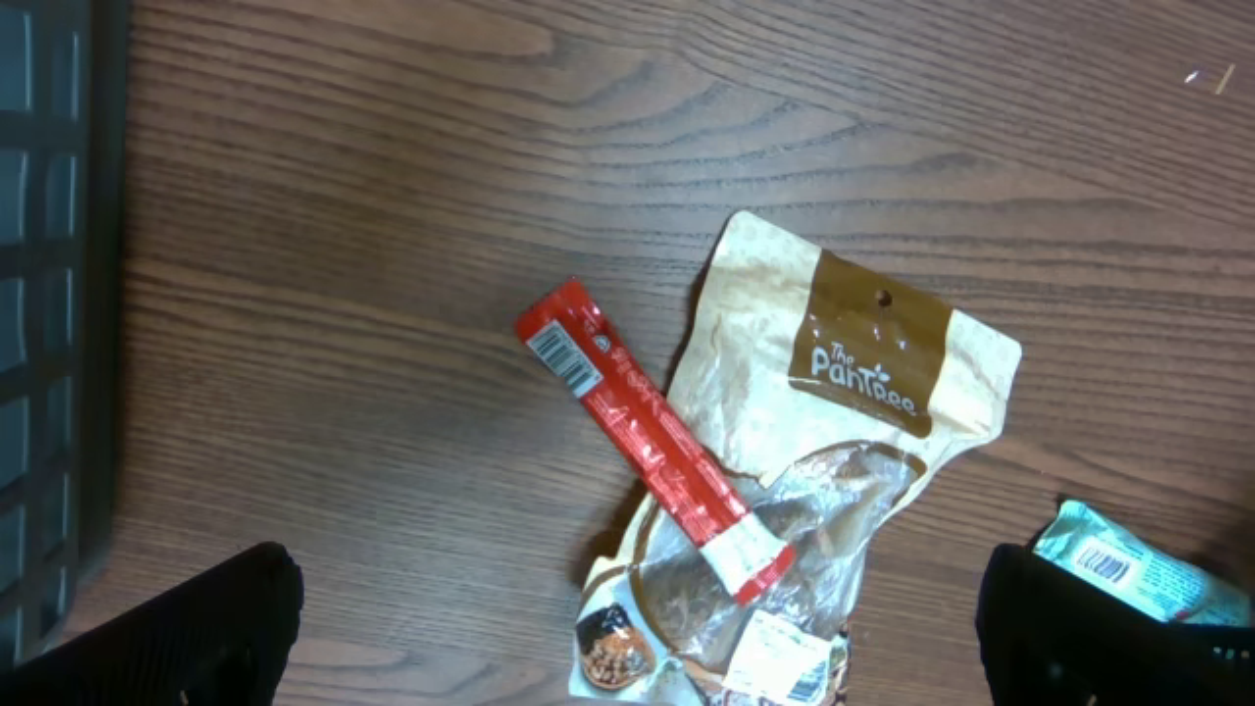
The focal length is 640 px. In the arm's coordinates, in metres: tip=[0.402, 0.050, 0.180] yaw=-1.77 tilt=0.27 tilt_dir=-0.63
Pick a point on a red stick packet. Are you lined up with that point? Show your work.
Red stick packet: pixel (563, 330)
Where the gripper would land: (579, 345)
Error right in the image ≈ -0.007 m
Error up in the image ≈ 0.007 m
Image right, in the arm's axes = (cos(yaw), sin(yaw)) = (cos(-1.77), sin(-1.77)) = (-0.198, -0.980)
Image up, in the arm's axes = (-sin(yaw), cos(yaw)) = (0.980, -0.198)
Move = error right * image right + error up * image up = -0.007 * (-0.198, -0.980) + 0.007 * (0.980, -0.198) = (0.008, 0.005) m
Target = tip + move = (0.402, 0.050) + (0.008, 0.005) = (0.410, 0.055) m
Distance to move = sqrt(0.008^2 + 0.005^2) = 0.009 m
Lined up (within 0.02 m)? 0.009 < 0.02, so yes
